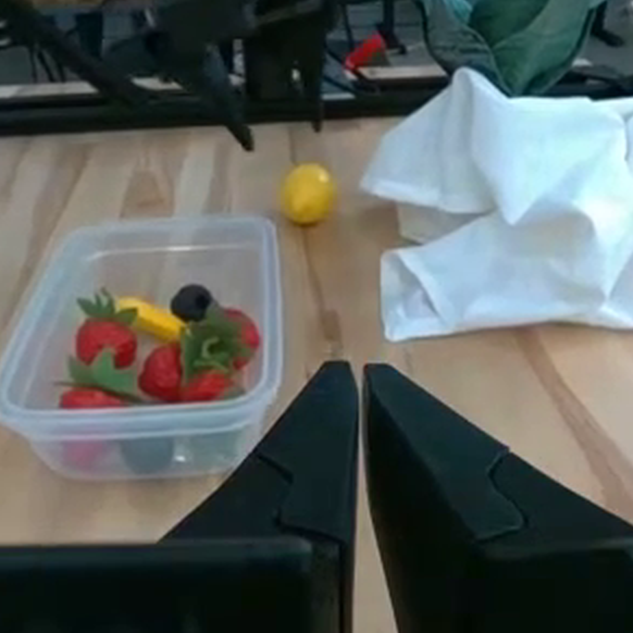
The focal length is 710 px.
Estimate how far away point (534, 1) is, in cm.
39.3
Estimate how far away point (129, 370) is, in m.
0.339
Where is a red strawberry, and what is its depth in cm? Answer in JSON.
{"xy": [159, 381], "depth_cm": 32.2}
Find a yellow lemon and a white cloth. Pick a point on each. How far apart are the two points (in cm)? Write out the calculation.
Yellow lemon: at (307, 185), depth ≈ 50.0 cm
White cloth: at (544, 190), depth ≈ 39.6 cm
Difference across the image ≈ 13.3 cm
Depth difference = 50.0 - 39.6 = 10.4 cm
Distance = √(difference across the image² + depth difference²) = √(13.3² + 10.4²) = 16.9 cm
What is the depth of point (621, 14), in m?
4.477
